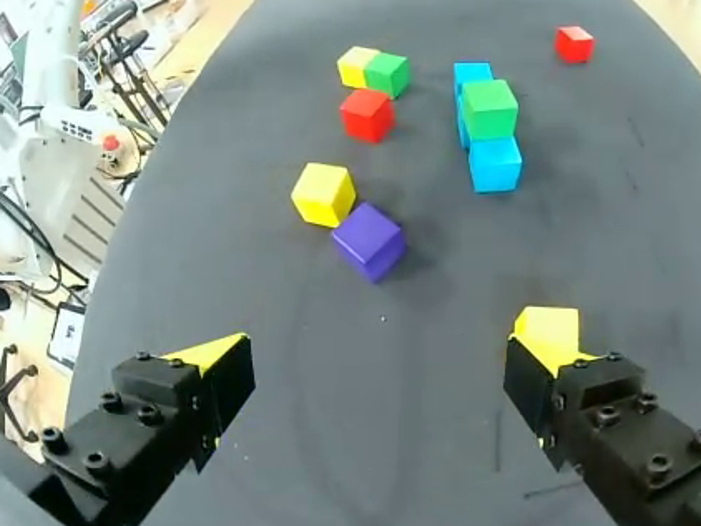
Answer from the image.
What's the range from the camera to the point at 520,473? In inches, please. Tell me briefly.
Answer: About 5.9 inches.
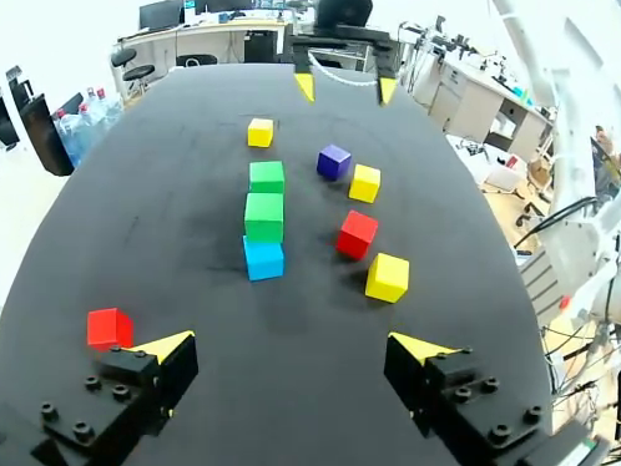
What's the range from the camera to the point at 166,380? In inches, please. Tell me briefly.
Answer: About 2.7 inches.
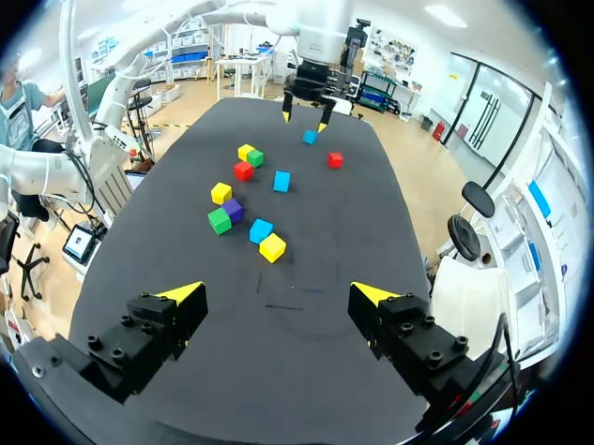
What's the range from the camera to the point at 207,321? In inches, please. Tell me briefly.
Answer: About 9.6 inches.
